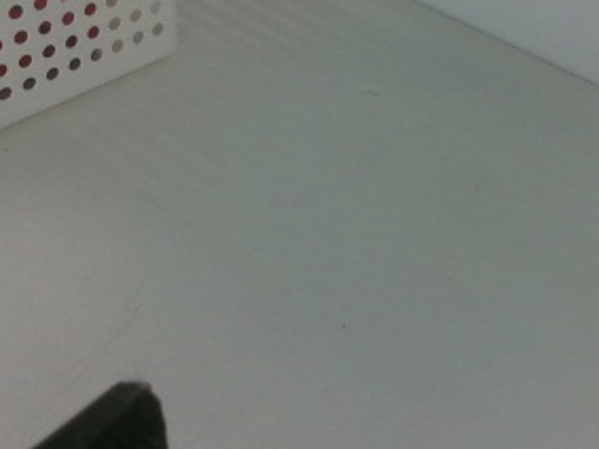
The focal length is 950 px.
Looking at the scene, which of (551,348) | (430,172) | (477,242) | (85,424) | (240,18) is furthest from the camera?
(240,18)

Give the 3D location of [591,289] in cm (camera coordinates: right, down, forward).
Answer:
(15.0, 3.3, 48.0)

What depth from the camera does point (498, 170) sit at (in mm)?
560

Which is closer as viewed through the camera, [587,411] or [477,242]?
[587,411]

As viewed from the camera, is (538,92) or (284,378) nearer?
(284,378)

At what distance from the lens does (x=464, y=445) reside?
408mm

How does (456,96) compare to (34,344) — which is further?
(456,96)

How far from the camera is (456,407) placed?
1.389 feet

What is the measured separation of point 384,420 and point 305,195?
0.533ft

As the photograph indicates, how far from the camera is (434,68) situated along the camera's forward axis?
0.650 m

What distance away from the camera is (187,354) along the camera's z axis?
0.450m

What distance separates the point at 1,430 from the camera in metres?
0.418

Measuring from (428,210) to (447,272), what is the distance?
51 mm

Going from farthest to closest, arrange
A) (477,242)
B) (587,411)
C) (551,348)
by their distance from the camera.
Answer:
(477,242)
(551,348)
(587,411)

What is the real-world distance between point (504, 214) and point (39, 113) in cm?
29.1

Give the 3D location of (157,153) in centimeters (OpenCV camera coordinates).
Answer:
(-8.3, -4.2, 57.3)

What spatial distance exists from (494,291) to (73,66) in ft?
0.973

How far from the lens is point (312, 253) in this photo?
0.504m

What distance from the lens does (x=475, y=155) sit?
22.51 inches

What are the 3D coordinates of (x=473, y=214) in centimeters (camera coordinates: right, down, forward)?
(9.7, -0.5, 52.8)

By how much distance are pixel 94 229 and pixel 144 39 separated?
17.0 centimetres

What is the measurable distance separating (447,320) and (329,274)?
0.066 metres

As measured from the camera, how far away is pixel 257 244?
1.669ft
